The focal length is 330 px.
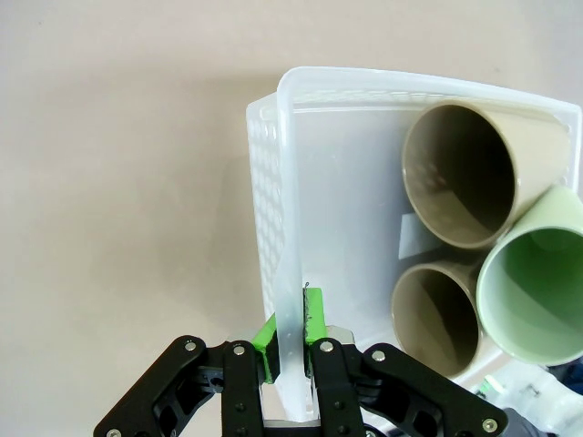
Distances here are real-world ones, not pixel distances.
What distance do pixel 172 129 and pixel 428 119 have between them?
15.6cm

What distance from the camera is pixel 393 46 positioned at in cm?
20.1

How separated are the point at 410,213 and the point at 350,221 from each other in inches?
2.03

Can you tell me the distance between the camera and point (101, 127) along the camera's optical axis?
16.0cm

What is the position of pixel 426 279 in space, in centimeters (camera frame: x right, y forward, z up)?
(10.5, 24.0, -4.4)

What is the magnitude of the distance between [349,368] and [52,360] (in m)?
0.227

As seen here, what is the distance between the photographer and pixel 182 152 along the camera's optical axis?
18.1 cm

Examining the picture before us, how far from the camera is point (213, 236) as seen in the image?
0.669 feet

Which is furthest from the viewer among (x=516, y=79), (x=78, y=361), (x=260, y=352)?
(x=516, y=79)

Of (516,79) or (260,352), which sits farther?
(516,79)

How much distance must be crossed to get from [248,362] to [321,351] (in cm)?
2.5

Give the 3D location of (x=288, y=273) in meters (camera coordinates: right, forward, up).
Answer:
(-0.001, 0.128, -0.020)

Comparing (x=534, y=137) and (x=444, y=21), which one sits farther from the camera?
(x=444, y=21)

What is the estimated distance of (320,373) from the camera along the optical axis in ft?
0.316

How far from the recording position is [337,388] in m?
0.089

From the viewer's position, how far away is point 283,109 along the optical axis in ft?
0.347

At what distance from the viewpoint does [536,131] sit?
164mm
